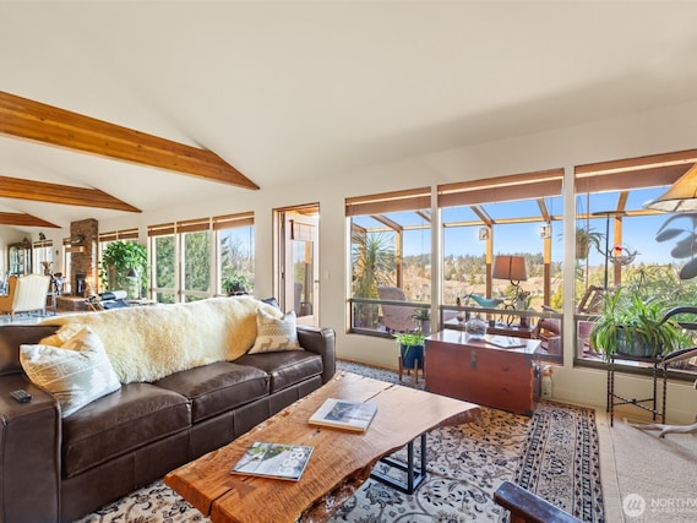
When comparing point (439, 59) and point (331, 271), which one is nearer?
point (439, 59)

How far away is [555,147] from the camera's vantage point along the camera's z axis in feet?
9.94

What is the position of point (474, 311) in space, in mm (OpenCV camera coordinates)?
(1286, 513, 3584)

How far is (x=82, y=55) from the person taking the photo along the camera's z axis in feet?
10.0

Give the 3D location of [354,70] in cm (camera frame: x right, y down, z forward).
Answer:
(5, -151, 275)

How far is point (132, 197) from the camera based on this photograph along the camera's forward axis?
22.0 ft

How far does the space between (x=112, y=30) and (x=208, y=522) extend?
11.4 feet

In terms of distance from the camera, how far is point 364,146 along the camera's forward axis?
371cm

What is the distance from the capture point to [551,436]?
7.78 ft

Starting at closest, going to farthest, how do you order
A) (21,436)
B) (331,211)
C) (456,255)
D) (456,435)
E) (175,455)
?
(21,436) < (175,455) < (456,435) < (456,255) < (331,211)

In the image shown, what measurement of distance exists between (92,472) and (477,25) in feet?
10.6

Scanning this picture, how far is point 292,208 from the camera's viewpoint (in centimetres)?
496

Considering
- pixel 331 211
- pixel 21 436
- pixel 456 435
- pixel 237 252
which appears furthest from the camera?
pixel 237 252

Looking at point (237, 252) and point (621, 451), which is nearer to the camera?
point (621, 451)

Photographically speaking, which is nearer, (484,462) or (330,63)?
(484,462)

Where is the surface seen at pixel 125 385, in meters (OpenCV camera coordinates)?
(-1.33, 0.74, 2.06)

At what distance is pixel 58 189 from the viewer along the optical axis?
21.1ft

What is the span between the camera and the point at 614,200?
2948 mm

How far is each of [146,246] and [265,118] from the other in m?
5.14

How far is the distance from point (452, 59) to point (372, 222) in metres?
2.06

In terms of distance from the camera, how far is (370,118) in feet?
10.7

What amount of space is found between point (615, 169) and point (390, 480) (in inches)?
115

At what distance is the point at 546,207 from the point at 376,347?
2.28m
